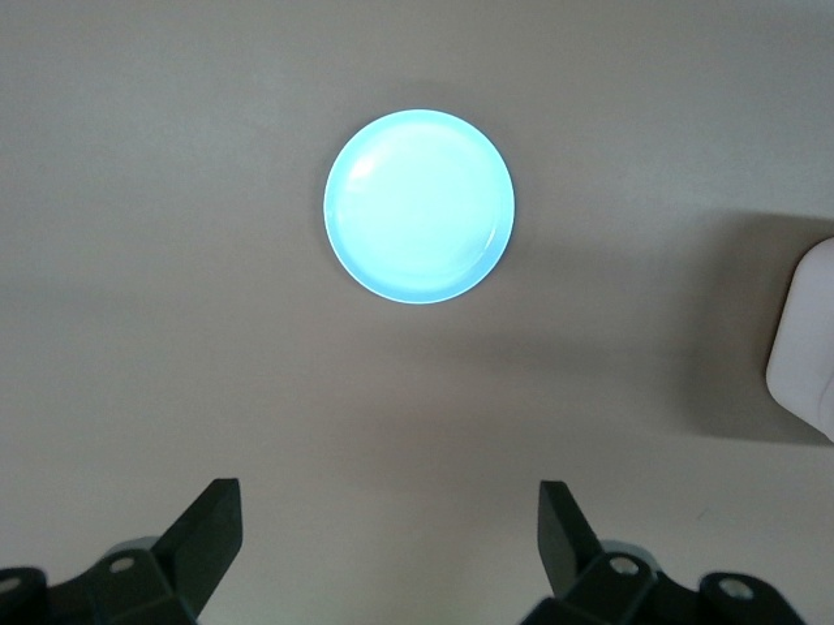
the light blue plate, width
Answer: It's about 18.6 cm across.
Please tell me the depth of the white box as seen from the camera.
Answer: Estimated at 49.8 cm.
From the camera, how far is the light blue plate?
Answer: It's 50.2 cm away.
